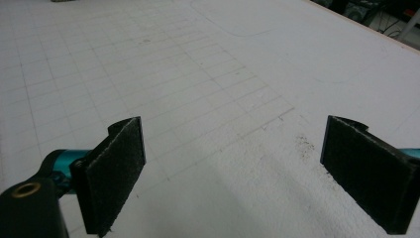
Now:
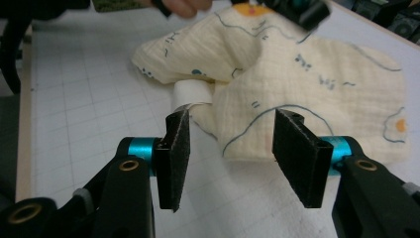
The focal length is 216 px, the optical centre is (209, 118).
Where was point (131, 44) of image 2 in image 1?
[89, 28]
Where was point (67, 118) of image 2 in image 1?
[28, 92]
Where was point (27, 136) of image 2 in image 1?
out of view
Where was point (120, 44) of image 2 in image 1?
[78, 28]
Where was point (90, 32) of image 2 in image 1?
[47, 19]
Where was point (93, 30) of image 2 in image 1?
[50, 17]
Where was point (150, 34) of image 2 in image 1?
[108, 19]
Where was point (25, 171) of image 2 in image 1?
out of view
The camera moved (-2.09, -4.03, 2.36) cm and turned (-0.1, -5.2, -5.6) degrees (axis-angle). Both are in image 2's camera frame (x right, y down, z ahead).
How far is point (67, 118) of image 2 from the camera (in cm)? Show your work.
Match in image 1: (28, 92)
Lens distortion: small
With the camera's turn undone = (28, 92) rotated by (0.1, 5.2, 5.6) degrees = (62, 78)
Disparity in y = 78 - 118 = -40 px
Pixels from centre = 78 - 118 = -40 px
Depth = (focal length * move down - pixels from centre * move ahead) / disparity = (216 * (-4.03) - (-40) * 2.36) / (-40) = (-870.48 - (-94.4)) / (-40) = -776.08 / (-40) = 19.4 cm
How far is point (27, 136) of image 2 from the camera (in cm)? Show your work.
Match in image 1: out of view, so can't triangulate
Depth ~ 17.8 cm
